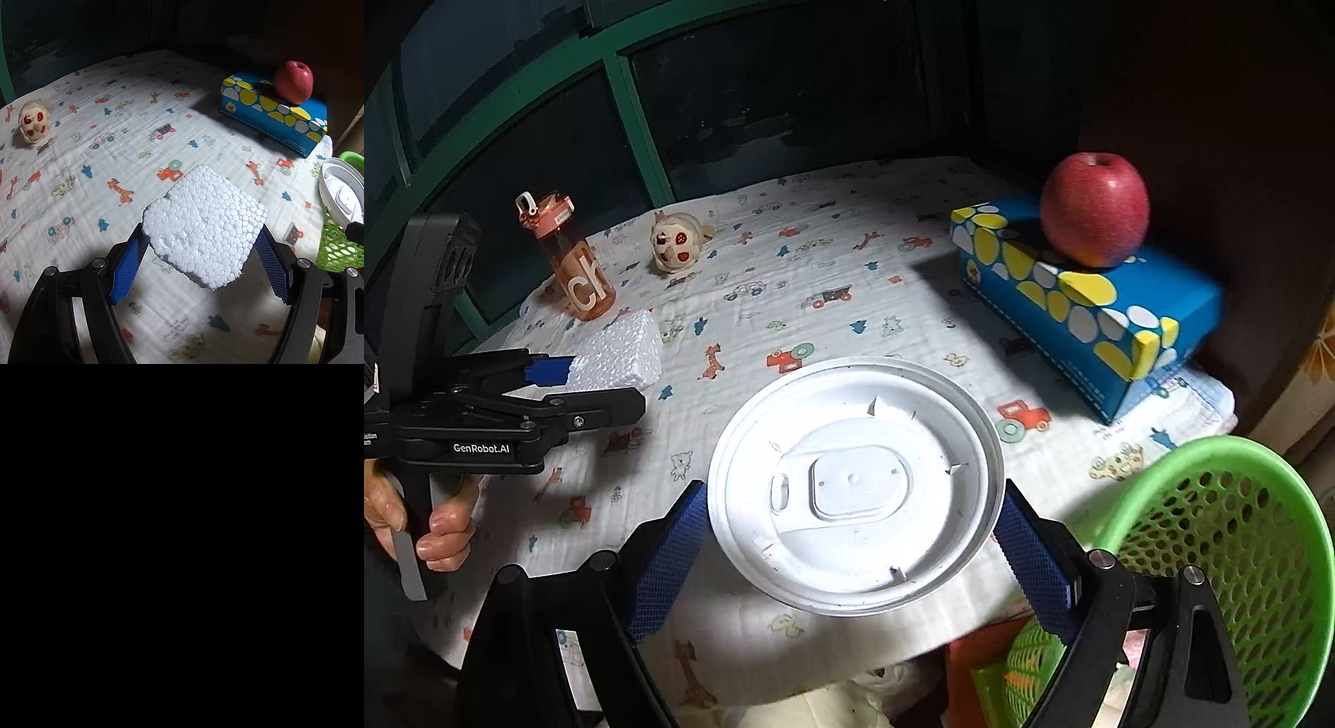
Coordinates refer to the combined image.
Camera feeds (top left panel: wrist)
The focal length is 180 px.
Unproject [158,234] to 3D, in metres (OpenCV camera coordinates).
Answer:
(-0.013, 0.028, 0.095)

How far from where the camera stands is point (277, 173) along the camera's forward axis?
0.287 meters

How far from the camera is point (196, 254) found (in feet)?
0.297

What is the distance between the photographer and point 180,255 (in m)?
0.090

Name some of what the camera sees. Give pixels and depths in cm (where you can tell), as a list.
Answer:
- white styrofoam block (205,229): 9.7 cm
- green mesh basket (346,245)
- lid (349,195): 12.9 cm
- tablecloth (111,153): 29.4 cm

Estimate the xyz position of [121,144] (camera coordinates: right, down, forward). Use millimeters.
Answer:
(-107, -66, 308)

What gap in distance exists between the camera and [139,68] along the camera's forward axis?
0.505 m

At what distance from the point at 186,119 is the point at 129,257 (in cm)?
32.0

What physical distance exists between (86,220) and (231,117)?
33.8 cm

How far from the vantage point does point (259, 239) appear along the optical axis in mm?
102

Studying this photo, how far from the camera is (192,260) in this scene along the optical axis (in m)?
0.089

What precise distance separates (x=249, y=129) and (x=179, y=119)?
150 mm

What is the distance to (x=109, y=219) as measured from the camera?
23.0cm

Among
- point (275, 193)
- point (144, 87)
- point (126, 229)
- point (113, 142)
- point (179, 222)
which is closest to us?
point (179, 222)

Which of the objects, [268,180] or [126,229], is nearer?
[126,229]

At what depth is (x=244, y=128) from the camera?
1.169ft

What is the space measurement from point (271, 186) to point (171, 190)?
0.223 metres

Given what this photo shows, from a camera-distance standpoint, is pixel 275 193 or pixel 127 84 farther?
pixel 127 84
